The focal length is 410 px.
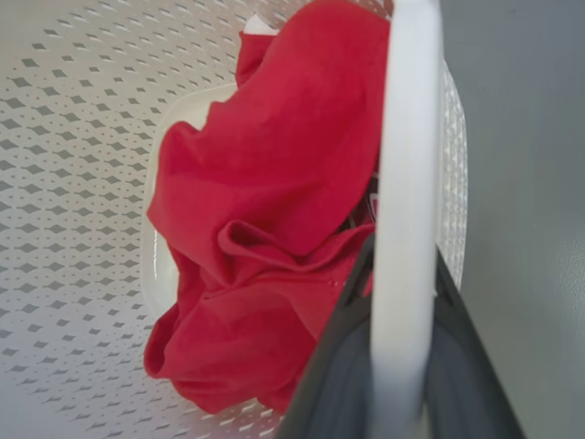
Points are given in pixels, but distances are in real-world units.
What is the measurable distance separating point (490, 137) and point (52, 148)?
0.320m

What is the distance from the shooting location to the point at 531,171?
0.305 m

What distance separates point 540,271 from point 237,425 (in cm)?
24.2

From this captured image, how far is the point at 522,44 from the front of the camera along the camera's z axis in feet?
1.053

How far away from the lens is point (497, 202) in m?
0.316

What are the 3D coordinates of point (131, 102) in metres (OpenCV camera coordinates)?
(-0.104, -0.077, 0.293)

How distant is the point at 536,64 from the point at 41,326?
405 millimetres

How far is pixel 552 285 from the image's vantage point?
286 mm

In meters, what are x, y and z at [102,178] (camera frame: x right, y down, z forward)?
(-0.125, -0.028, 0.302)

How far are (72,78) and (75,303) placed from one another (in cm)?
13.8

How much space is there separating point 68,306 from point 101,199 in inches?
2.79

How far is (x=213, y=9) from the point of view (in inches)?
9.03

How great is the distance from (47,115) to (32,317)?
12.2 centimetres

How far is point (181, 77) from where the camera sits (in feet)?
0.929

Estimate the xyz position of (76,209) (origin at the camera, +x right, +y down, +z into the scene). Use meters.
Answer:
(-0.138, -0.007, 0.298)

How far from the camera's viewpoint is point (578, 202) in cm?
28.2

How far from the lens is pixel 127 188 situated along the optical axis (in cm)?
30.9

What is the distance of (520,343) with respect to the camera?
0.962 feet
